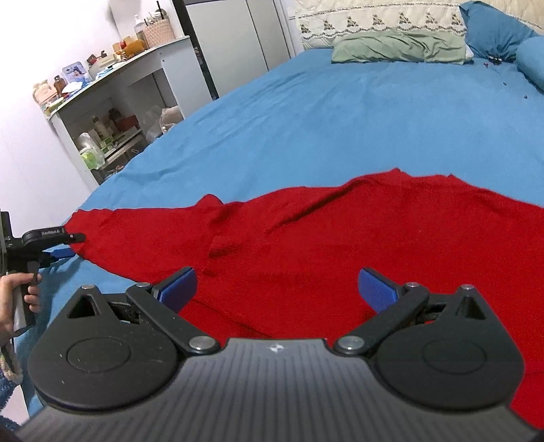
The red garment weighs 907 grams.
How far does the point at 393,295 lie from the point of view of this shot in millimetres? Just the number.
90
Who's closer to the camera, the red garment at 306,245 or the point at 187,274?
point at 187,274
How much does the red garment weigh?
The red garment weighs 907 grams.
From where this photo was taken, how far away is the point at 284,182 in millimetres? Just the number.
314
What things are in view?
A bed with a blue sheet, some pillows, a red garment, a shelf unit holding assorted items, black gripper jaws, and a hand holding a black device.
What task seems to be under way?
Handling a garment on a bed.
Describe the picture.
A red garment is spread across a blue-covered bed in front of black gripper jaws, with a hand holding a similar device at the left and a cluttered shelf unit behind.
